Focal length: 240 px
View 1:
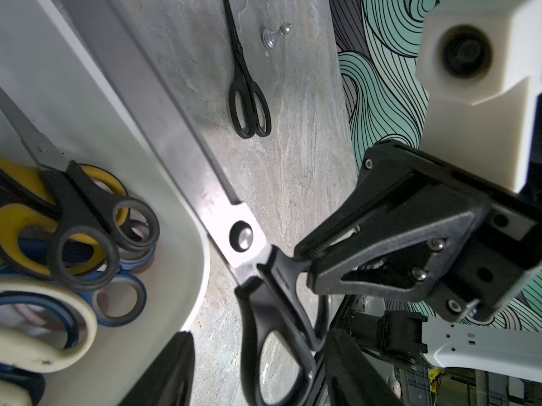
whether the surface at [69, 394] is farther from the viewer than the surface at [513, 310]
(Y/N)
N
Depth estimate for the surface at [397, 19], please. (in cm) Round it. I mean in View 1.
About 57 cm
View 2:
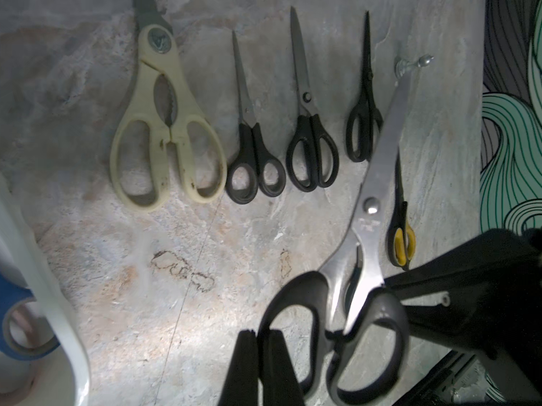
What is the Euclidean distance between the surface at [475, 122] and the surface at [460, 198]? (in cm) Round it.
About 16 cm
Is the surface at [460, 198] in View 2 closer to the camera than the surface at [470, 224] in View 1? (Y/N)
N
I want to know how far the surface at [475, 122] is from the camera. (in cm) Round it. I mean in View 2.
About 52 cm
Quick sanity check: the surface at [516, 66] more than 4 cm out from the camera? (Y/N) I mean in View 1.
Y
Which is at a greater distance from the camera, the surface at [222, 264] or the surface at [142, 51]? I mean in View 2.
The surface at [222, 264]
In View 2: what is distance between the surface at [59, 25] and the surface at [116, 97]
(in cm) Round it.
About 5 cm
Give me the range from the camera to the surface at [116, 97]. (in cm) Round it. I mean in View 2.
About 16 cm
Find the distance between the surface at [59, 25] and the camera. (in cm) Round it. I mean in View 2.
About 14 cm
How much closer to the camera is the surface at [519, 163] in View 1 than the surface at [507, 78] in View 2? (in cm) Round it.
42 cm
